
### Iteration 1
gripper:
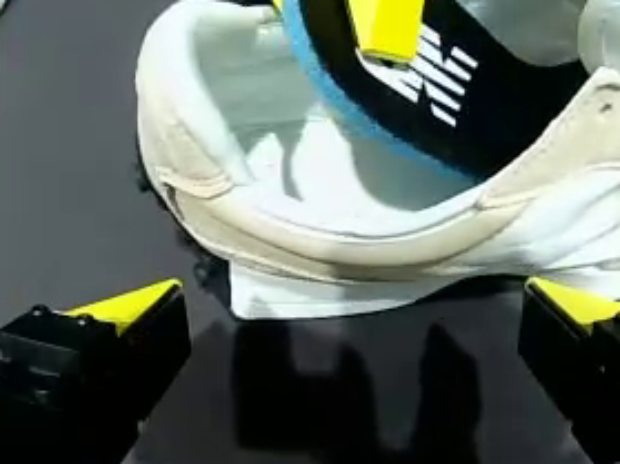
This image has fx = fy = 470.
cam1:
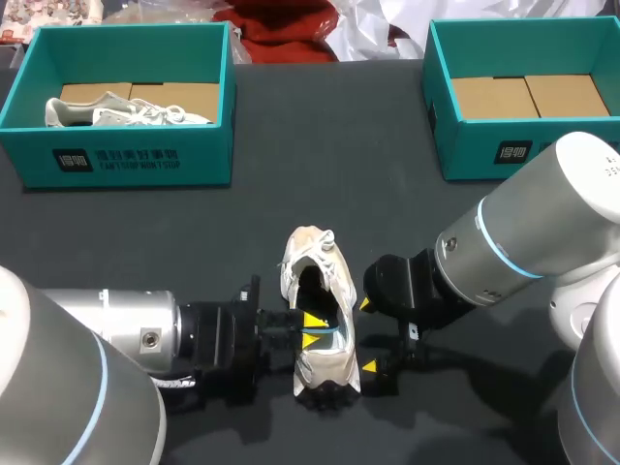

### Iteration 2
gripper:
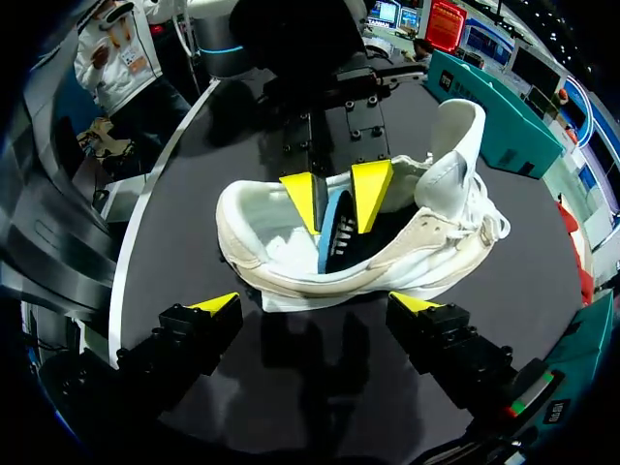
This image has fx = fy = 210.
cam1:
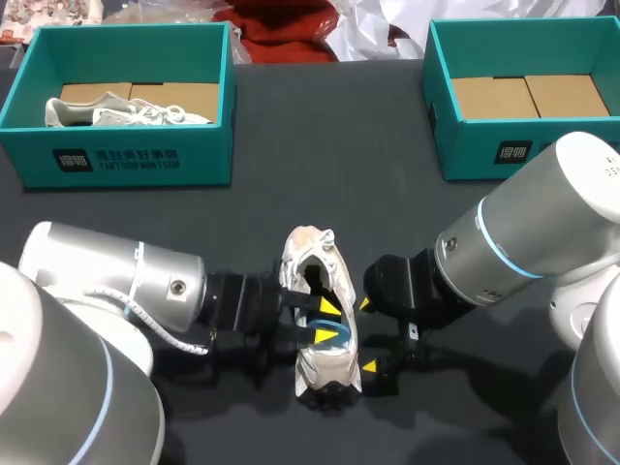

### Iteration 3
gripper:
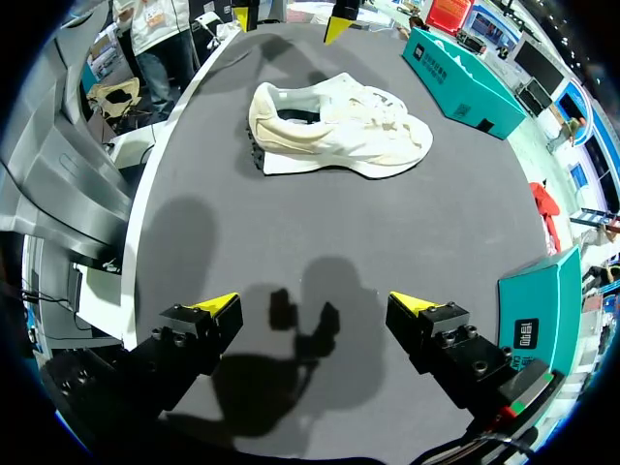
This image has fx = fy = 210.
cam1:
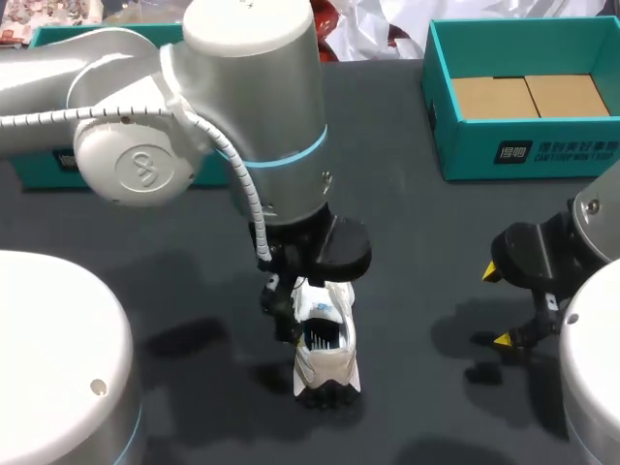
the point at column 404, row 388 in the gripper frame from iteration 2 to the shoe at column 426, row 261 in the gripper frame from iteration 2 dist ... 134 mm.
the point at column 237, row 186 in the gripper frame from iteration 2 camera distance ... 100 mm.
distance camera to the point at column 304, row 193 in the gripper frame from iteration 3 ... 281 mm.
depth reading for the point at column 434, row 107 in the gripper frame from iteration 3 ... 395 mm.
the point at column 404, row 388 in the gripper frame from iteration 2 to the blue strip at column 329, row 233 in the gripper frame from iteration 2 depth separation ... 22 mm.
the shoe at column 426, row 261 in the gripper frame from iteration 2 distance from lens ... 130 mm.
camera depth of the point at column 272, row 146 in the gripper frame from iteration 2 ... 292 mm.
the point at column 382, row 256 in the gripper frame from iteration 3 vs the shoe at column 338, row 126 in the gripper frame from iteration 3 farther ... The point at column 382, row 256 in the gripper frame from iteration 3.
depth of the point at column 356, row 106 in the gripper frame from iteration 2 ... 110 mm.
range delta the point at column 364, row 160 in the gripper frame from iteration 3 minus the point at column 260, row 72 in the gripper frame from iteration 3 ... -120 mm.
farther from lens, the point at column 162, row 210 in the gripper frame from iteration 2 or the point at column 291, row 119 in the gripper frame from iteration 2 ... The point at column 162, row 210 in the gripper frame from iteration 2.
